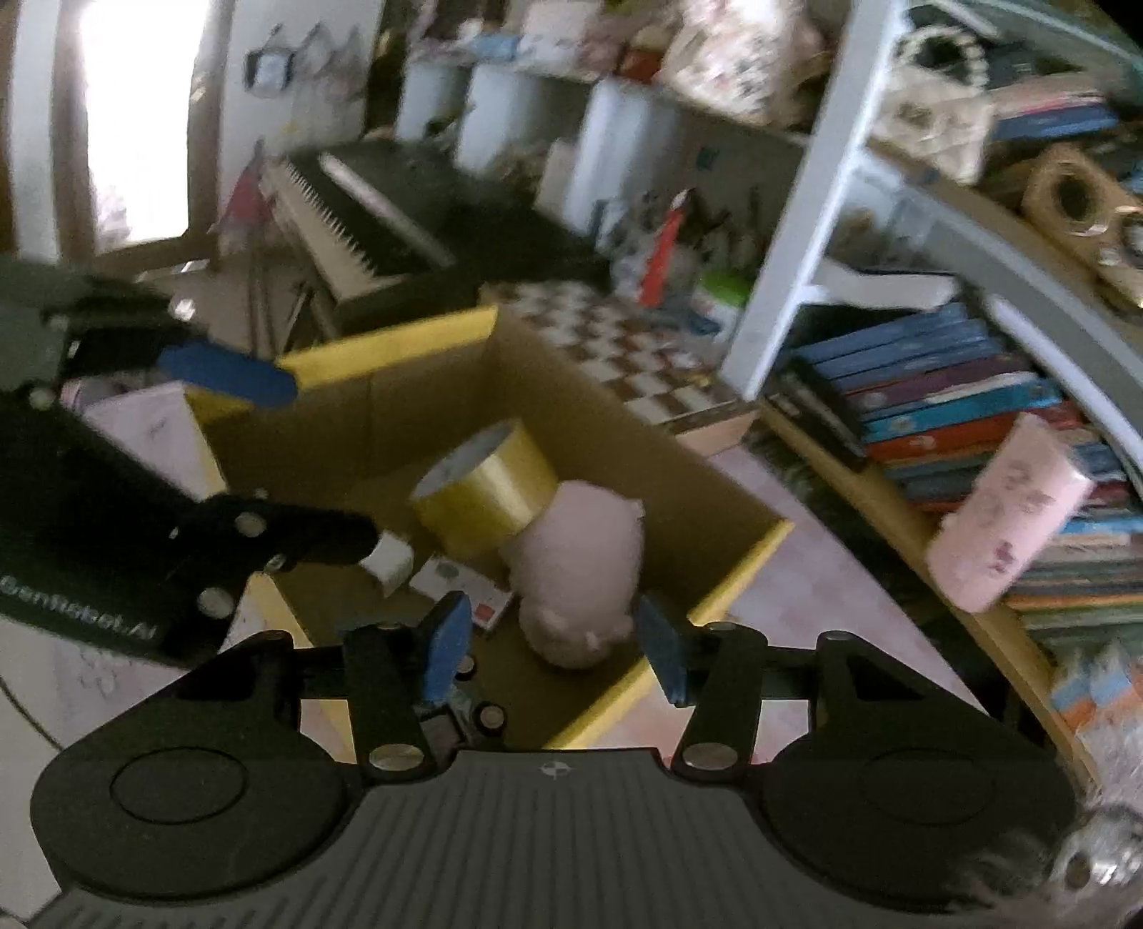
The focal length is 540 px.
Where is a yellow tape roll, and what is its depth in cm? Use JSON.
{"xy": [486, 492], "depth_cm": 27.4}
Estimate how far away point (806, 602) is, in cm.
37.4
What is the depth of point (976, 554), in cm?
32.7
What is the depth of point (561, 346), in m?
0.477
